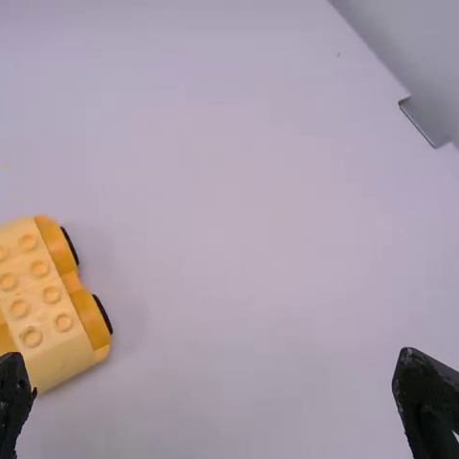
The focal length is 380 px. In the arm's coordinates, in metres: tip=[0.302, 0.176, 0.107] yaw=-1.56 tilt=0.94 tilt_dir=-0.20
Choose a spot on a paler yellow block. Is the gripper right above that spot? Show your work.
Paler yellow block: pixel (31, 296)
Where the gripper would land: (148, 398)
Gap right in the picture ≈ -0.067 m
Gap up in the picture ≈ 0.045 m
Picture right, in the arm's axes = (cos(yaw), sin(yaw)) = (cos(-1.56), sin(-1.56)) = (0.011, -1.000)
Picture up, in the arm's axes = (-sin(yaw), cos(yaw)) = (1.000, 0.011)
Move = gap right * picture right + gap up * picture up = -0.067 * (0.011, -1.000) + 0.045 * (1.000, 0.011) = (0.044, 0.067) m
Target = tip + move = (0.302, 0.176) + (0.044, 0.067) = (0.346, 0.243) m
Length of the move = sqrt(0.044^2 + 0.067^2) = 0.080 m
Lined up (within 0.02 m)? 0.080 >= 0.02, so no
